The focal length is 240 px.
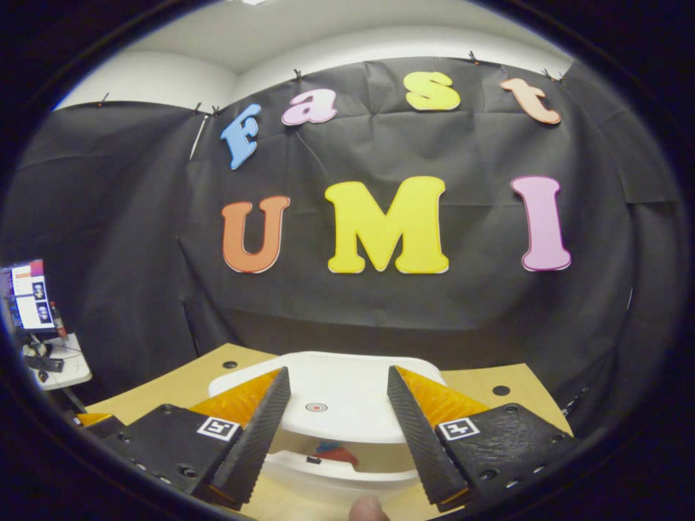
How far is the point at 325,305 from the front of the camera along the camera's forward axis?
69.4cm

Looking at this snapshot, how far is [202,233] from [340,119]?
0.769m

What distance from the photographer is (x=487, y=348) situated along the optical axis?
54.4cm

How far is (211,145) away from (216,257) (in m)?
0.667

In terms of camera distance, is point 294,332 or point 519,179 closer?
point 519,179

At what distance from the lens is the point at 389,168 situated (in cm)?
61.7

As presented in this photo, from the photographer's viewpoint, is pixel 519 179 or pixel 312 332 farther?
pixel 312 332

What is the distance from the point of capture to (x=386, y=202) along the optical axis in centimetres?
62.4

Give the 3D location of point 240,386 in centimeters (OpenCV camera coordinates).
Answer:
(-6.2, 8.3, 10.5)

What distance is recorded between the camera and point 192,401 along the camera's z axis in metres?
0.412

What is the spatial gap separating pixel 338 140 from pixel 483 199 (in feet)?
1.611

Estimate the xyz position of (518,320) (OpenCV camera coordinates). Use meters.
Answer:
(0.487, 0.186, 0.501)

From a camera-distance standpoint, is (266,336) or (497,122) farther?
(266,336)

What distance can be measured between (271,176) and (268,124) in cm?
31.1

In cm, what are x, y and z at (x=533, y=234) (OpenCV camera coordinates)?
(49.5, -8.3, 46.4)

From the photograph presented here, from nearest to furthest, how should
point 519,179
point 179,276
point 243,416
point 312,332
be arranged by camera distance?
1. point 243,416
2. point 519,179
3. point 312,332
4. point 179,276

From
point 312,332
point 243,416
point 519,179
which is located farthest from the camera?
point 312,332

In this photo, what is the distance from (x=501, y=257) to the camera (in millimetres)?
512

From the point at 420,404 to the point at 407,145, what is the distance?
711mm

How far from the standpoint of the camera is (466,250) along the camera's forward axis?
55.0 centimetres

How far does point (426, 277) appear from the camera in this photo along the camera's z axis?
23.28 inches

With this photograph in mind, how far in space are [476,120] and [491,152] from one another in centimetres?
14.4

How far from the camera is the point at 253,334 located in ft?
2.627
